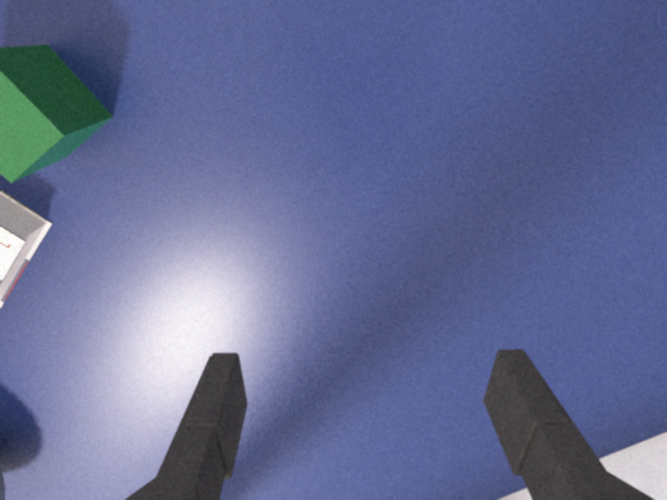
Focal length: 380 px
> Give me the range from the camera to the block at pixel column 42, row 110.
about 14.8 centimetres
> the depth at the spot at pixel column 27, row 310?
about 24.8 centimetres
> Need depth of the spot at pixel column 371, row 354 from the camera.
about 25.6 centimetres
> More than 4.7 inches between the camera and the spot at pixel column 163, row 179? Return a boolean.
true
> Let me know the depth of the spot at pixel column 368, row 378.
about 26.8 centimetres
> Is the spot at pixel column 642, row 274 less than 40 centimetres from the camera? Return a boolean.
true
